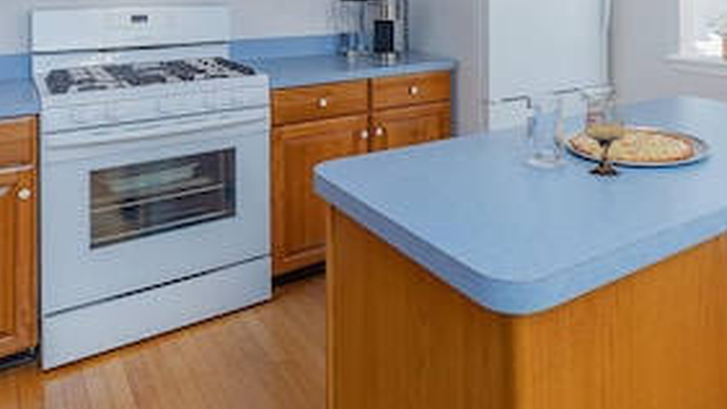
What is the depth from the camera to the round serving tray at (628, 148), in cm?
154.8
